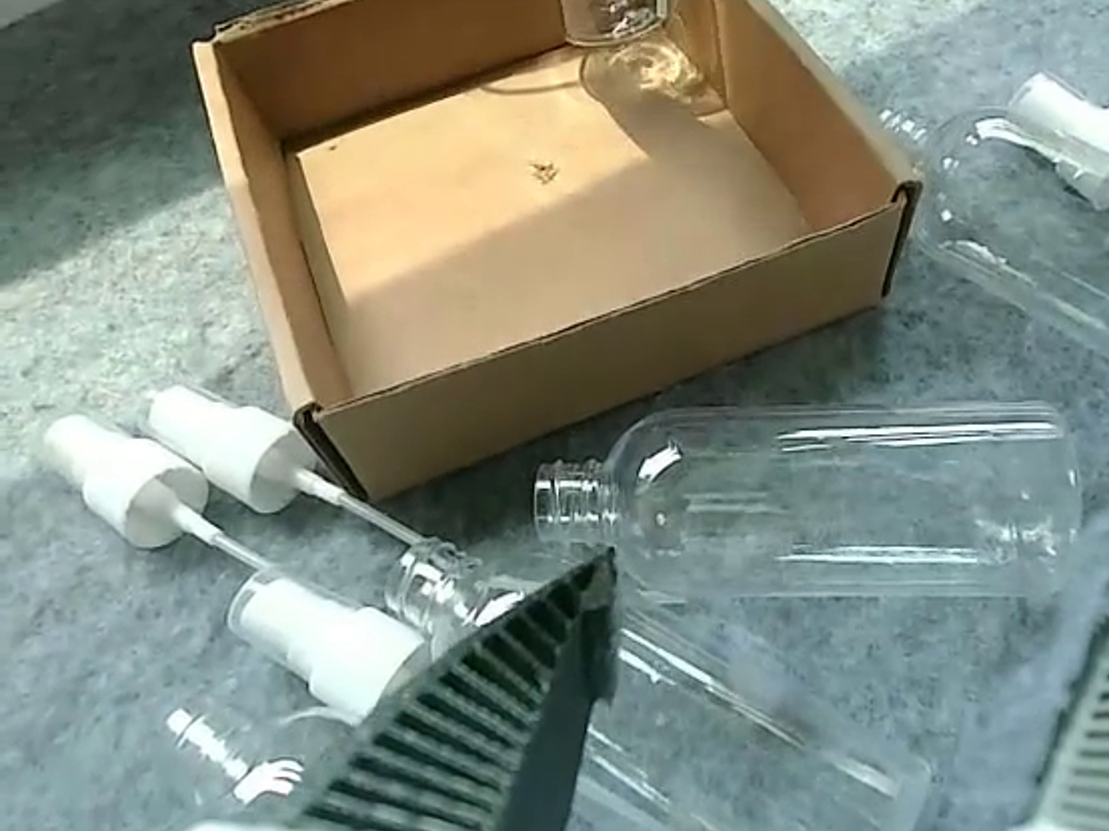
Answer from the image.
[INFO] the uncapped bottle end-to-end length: 13cm.
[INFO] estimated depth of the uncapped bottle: 22cm.
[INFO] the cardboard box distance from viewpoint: 22cm.
